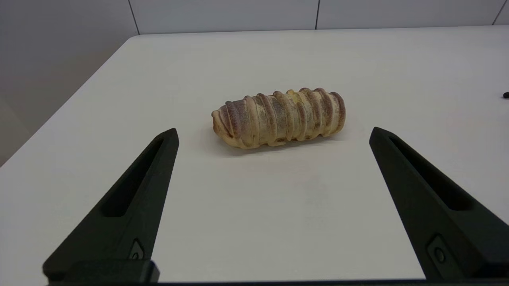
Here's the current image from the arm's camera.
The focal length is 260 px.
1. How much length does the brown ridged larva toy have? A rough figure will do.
approximately 0.15 meters
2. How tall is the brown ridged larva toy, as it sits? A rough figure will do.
approximately 0.04 meters
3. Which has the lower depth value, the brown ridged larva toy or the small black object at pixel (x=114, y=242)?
the small black object
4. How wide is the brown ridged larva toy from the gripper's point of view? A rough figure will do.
approximately 0.06 meters
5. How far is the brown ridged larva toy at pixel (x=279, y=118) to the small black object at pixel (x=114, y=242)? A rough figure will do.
approximately 0.22 meters
